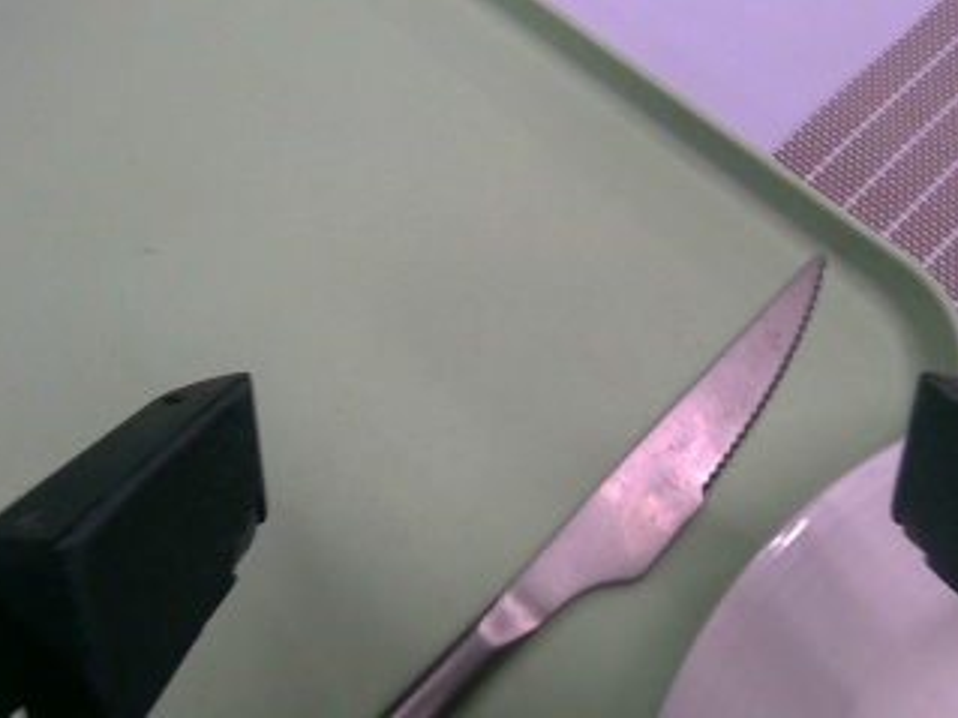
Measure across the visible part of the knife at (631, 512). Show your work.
Actual size: about 2.0 cm
Opposite edges: (602, 485), (666, 544)
Apparent size = sqrt((666 - 602)^2 + (544 - 485)^2) = 87 px
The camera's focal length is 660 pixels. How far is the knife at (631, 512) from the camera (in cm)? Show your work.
Depth = focal length * actual size / apparent size = 660 * 2.0 / 87 = 15.2 cm
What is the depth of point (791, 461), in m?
0.158
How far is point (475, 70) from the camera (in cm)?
20.7
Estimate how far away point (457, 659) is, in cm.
15.0
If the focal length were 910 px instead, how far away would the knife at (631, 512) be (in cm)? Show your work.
Depth = focal length * actual size / apparent size = 910 * 2.0 / 87 = 20.9 cm
